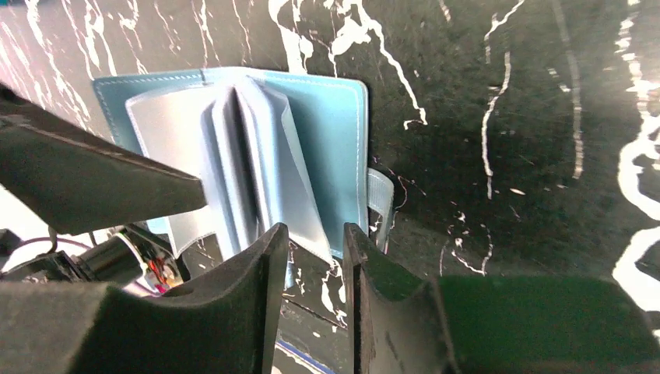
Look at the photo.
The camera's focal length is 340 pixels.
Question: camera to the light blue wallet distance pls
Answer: About 157 millimeters.

